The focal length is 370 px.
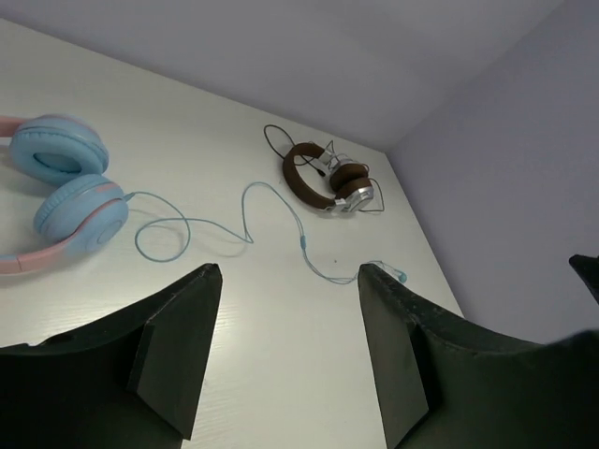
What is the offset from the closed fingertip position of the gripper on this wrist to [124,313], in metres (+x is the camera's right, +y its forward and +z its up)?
(-0.040, -0.057, -0.005)

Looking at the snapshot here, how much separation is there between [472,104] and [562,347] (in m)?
0.989

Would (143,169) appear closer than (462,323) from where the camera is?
No

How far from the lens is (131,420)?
0.244ft

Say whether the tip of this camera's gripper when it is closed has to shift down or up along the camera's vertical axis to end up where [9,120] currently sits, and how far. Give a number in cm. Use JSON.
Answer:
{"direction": "up", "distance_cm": 13.0}

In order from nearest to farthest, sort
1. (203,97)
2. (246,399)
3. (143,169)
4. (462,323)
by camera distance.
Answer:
(462,323) < (246,399) < (143,169) < (203,97)

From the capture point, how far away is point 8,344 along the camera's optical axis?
315 mm

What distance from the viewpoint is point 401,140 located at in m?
1.031

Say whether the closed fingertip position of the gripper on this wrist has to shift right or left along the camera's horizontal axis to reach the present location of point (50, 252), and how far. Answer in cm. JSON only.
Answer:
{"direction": "left", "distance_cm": 22.6}

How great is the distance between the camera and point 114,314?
0.093 metres

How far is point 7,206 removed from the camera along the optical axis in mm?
368

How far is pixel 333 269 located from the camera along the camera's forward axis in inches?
25.42

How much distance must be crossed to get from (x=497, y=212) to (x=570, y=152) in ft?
0.596

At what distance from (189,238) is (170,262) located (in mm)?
47

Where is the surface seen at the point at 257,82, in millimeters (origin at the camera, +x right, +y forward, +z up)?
(-86, 706, 285)

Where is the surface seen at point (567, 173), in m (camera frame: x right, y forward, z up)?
(0.539, 0.736, 0.114)

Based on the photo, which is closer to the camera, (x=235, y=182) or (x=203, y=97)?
(x=235, y=182)

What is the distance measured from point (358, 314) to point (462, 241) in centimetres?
40.7

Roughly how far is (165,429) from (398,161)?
102.1cm

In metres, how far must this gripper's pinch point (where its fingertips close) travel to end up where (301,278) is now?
0.440

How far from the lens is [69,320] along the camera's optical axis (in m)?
0.352

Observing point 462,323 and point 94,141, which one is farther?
point 94,141

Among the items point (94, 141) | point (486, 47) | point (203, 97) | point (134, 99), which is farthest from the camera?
point (486, 47)

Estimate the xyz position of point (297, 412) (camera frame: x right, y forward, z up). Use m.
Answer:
(-0.006, 0.459, -0.230)

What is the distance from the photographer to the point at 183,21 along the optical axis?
0.561 m

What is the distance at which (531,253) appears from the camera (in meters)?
0.775

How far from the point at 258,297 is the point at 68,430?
18.03 inches
